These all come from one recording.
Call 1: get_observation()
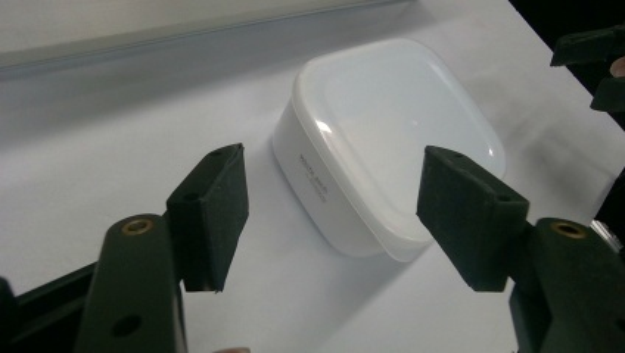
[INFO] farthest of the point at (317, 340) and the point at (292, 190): The point at (292, 190).
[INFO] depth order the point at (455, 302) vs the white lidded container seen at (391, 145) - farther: The point at (455, 302).
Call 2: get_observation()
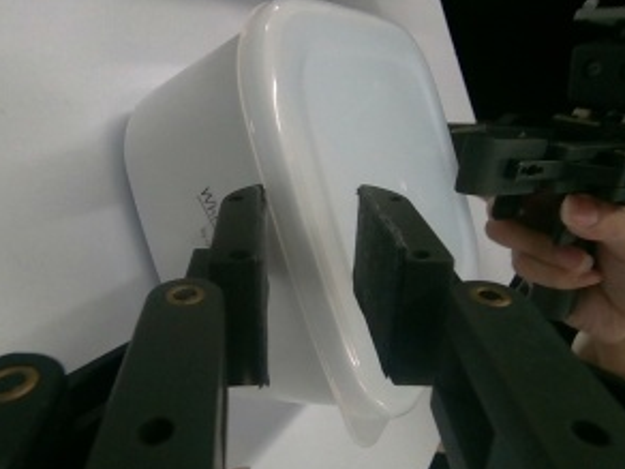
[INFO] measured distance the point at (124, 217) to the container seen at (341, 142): 70 millimetres.
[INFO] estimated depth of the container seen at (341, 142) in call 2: 112 millimetres.
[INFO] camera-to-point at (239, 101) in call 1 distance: 217 millimetres.
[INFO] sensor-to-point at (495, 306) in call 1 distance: 235 millimetres.
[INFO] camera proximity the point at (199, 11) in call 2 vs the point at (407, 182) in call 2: The point at (407, 182) in call 2.
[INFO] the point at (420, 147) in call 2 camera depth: 171 millimetres.
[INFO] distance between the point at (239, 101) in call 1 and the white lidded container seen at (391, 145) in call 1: 109 millimetres.
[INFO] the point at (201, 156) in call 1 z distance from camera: 192 millimetres.
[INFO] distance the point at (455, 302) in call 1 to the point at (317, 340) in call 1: 107 millimetres.
